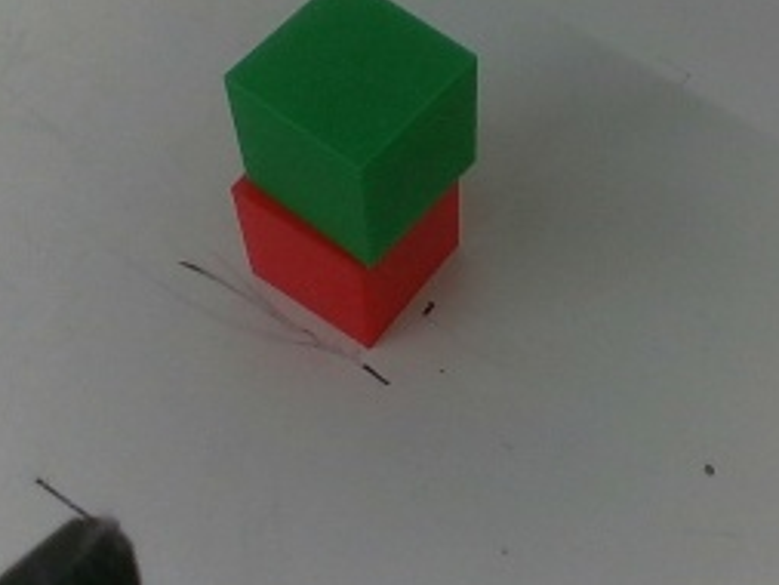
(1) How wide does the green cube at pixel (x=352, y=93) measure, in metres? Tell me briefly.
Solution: Measured across, the green cube at pixel (x=352, y=93) comes to 0.069 m.
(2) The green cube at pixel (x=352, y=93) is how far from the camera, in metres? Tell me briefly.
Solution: The camera sees the green cube at pixel (x=352, y=93) at a depth of 0.371 m.
